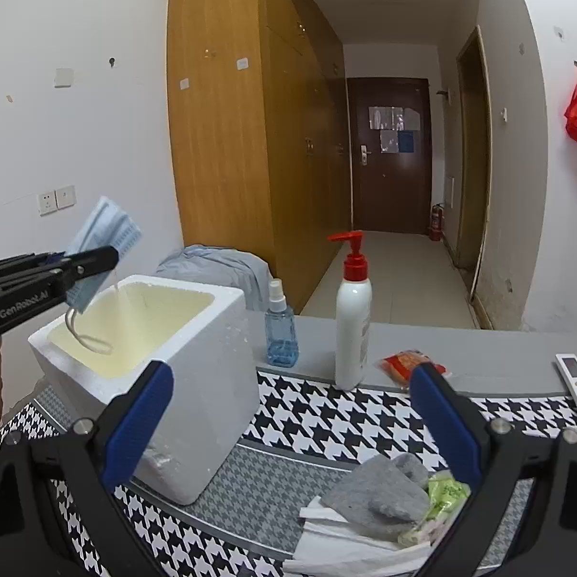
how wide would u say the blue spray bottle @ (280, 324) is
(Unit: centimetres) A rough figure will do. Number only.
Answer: 4
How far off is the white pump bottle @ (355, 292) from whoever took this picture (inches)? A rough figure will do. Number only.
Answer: 12
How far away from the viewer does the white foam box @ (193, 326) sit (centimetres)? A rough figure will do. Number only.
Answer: 23
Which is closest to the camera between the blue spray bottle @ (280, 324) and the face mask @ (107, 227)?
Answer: face mask
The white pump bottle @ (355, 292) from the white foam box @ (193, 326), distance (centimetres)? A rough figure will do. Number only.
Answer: 17
